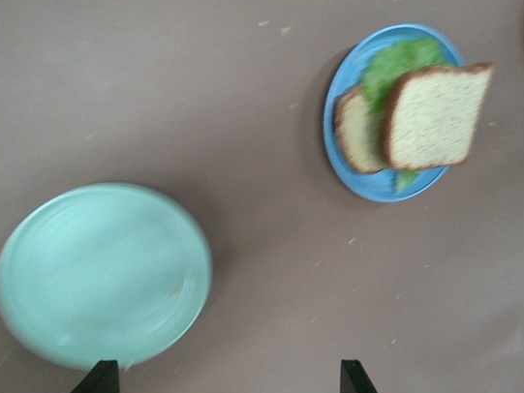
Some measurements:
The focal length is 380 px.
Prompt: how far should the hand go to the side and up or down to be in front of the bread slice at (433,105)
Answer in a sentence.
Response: The move is 0.214 metres to the right and 0.177 metres up.

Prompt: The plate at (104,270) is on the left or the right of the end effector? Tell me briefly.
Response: From what I can see, left.

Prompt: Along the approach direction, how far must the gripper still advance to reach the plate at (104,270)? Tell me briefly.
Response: 0.230 metres.

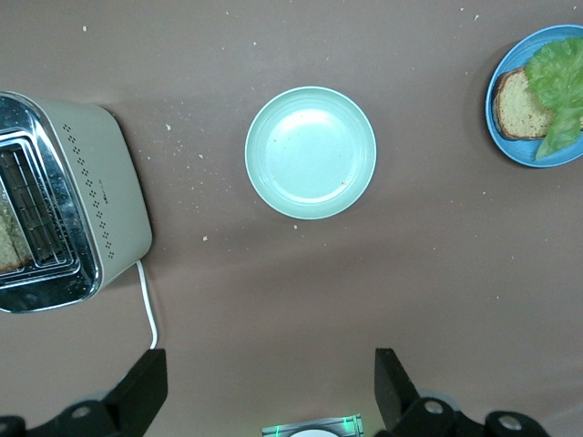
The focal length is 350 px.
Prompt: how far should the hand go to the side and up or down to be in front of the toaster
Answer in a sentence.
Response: The move is 0.238 metres to the left and 0.035 metres up.

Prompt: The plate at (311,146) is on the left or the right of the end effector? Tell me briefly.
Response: From what I can see, right.

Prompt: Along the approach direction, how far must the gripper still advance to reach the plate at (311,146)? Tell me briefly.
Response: 0.397 metres.

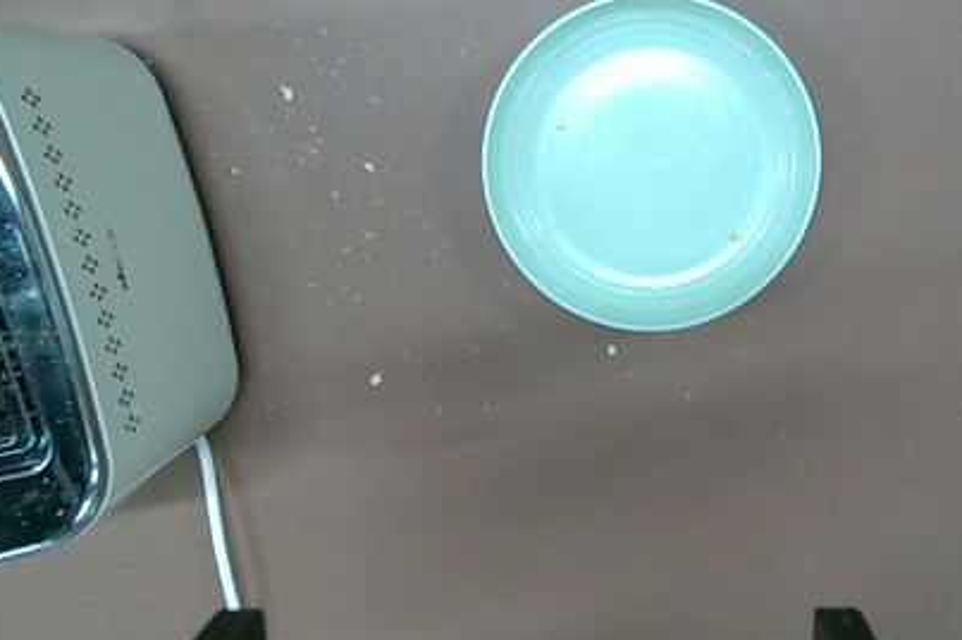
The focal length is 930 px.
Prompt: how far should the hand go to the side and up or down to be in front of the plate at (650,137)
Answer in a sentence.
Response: The move is 0.039 metres to the right and 0.112 metres up.

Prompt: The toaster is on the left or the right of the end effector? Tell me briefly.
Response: From what I can see, left.

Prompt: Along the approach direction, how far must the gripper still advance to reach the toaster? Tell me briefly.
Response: 0.238 metres.

